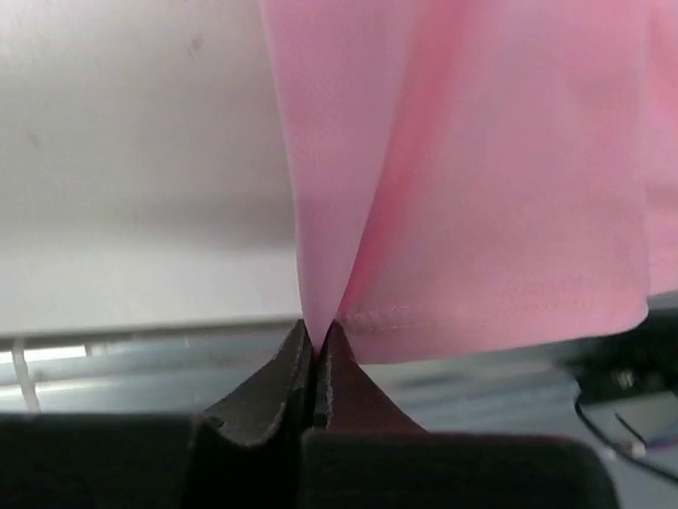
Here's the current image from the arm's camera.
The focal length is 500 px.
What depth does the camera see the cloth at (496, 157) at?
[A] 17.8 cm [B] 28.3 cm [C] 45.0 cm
A
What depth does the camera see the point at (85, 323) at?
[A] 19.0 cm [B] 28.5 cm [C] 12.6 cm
A
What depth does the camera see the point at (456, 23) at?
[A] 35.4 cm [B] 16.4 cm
B
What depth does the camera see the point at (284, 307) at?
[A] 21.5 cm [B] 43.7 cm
A
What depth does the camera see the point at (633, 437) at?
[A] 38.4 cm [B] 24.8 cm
A
